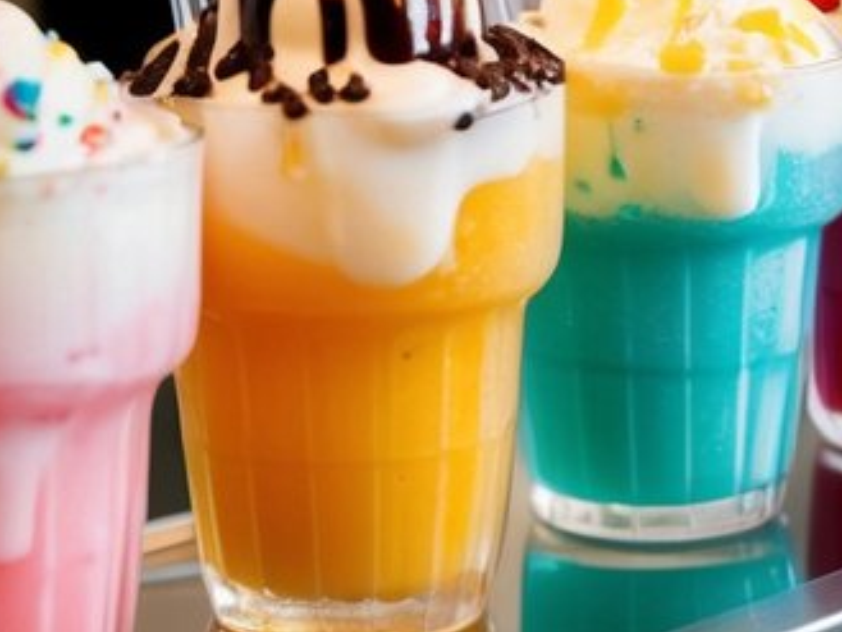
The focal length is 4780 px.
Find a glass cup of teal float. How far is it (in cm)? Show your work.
Location: (684, 295)
Endpoints: (628, 536), (733, 75)
Span in pixels = √((733 − 628)² + (536 − 75)²) = 473 px
Actual span ≈ 10.6 cm
Depth = focal length × actual span / span in pixels = 4780 × 10.6 / 473 = 107.1 cm
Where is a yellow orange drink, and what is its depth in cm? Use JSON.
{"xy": [357, 275], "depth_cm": 96.2}
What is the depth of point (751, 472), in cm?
109.7
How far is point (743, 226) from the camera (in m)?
1.05
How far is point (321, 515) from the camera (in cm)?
100.5
